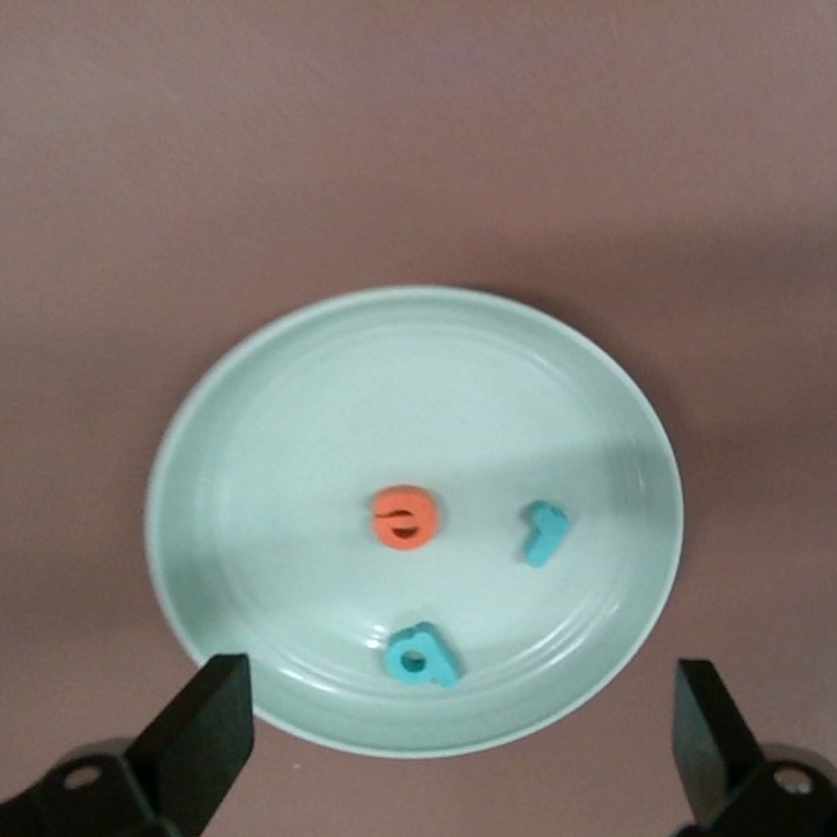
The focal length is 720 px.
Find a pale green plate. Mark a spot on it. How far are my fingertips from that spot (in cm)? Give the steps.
Where the fingertips would meet: pixel (469, 674), depth ≈ 16.4 cm
Pale green plate: pixel (461, 392), depth ≈ 27.2 cm
Ahead = object depth − fingertip depth = 27.2 − 16.4 = 10.8 cm
Right of the fingertips ≈ -1.0 cm
Down from the fingertips ≈ -6.7 cm
Distance = √(ahead² + right² + down²) = √(10.8² + (-1.0)² + (-6.7)²) = 12.7 cm
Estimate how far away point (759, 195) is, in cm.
26.4
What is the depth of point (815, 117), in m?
0.257
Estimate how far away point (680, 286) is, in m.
0.273
